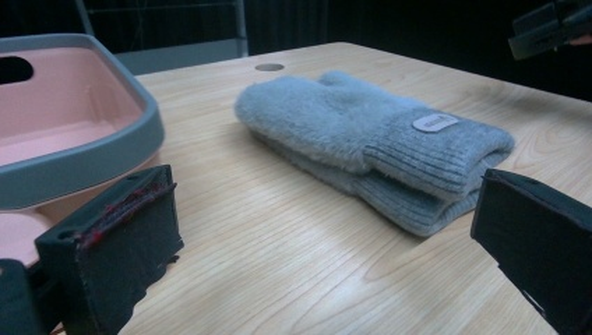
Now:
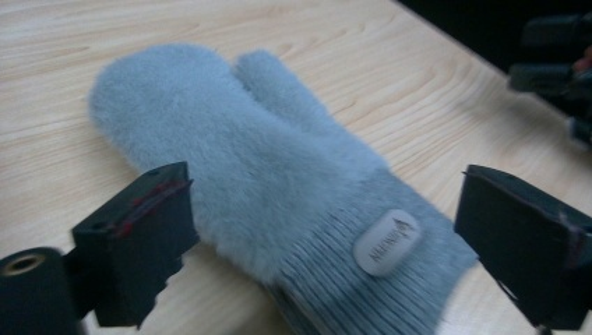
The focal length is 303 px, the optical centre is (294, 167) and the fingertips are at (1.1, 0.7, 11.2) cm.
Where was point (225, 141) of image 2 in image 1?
[322, 100]
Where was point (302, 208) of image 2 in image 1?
[375, 116]
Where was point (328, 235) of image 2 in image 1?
[395, 122]
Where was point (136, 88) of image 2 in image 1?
[264, 91]
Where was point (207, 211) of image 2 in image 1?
[316, 132]
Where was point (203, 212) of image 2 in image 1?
[313, 134]
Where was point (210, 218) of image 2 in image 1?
[318, 136]
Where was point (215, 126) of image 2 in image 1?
[315, 94]
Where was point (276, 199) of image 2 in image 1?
[359, 115]
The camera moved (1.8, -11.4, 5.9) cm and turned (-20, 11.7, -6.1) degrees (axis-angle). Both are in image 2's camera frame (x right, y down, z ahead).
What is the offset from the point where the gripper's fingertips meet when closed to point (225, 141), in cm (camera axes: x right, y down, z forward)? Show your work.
In image 1: (322, 100)
Lens distortion: small
With the camera's turn undone = (322, 100) rotated by (20, -11.7, 6.1) degrees = (273, -25)
Parallax in y = -25 - 141 = -166 px
Pixels from centre = -25 - 167 = -192 px
Depth = (focal length * move down - pixels from centre * move ahead) / parallax = (303 * (-11.4) - (-192) * 5.9) / (-166) = (-3454.2 - (-1132.8)) / (-166) = -2321.4 / (-166) = 14.0 cm
Right of the camera = (x - centre x) * depth / focal length = (225 - 294) * 14.0 / 303 = -3.2 cm
Down from the camera = (y - centre y) * depth / focal length = (141 - 167) * 14.0 / 303 = -1.2 cm
Offset = (right, down, depth) - fingertips = (-3.2, -1.2, 14.0) - (1.1, 0.7, 11.2) = (-4.3, -1.9, 2.8) cm
Would the fingertips close on that exact spot? no
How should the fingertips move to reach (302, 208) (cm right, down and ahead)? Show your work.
In image 1: (375, 116)
Lens distortion: small
With the camera's turn undone = (375, 116) rotated by (20, -11.7, 6.1) degrees = (328, 6)
Parallax in y = 6 - 208 = -202 px
Pixels from centre = 6 - 167 = -161 px
Depth = (focal length * move down - pixels from centre * move ahead) / parallax = (303 * (-11.4) - (-161) * 5.9) / (-202) = (-3454.2 - (-949.9)) / (-202) = -2504.3 / (-202) = 12.4 cm
Right of the camera = (x - centre x) * depth / focal length = (302 - 294) * 12.4 / 303 = 0.3 cm
Down from the camera = (y - centre y) * depth / focal length = (208 - 167) * 12.4 / 303 = 1.7 cm
Offset = (right, down, depth) - fingertips = (0.3, 1.7, 12.4) - (1.1, 0.7, 11.2) = (-0.8, 1.0, 1.2) cm
Would the fingertips close on that exact spot? maybe
